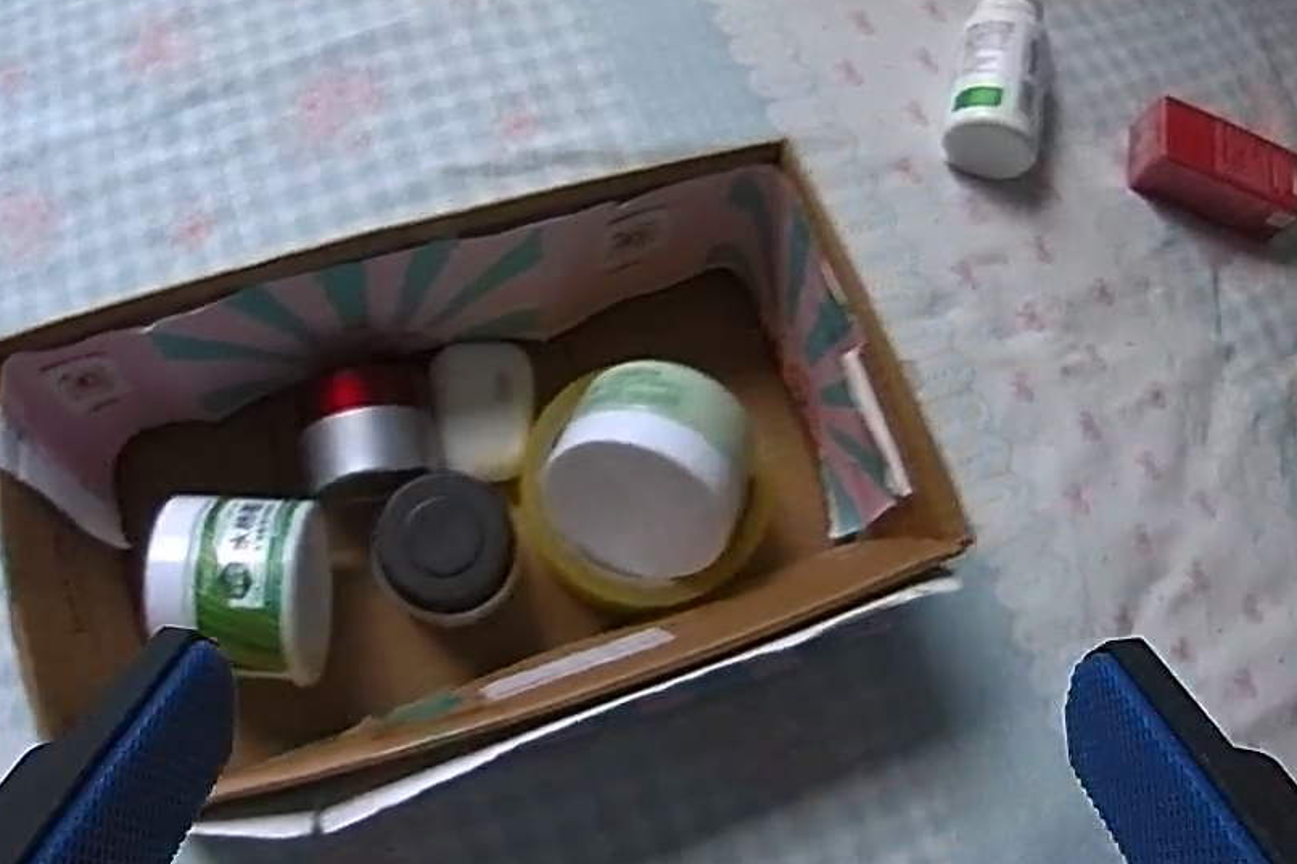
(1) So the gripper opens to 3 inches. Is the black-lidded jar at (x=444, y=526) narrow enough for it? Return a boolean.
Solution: true
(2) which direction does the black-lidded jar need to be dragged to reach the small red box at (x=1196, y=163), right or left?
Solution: right
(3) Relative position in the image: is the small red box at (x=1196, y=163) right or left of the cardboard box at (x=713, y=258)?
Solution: right
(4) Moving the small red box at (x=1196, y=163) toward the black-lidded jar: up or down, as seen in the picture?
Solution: down
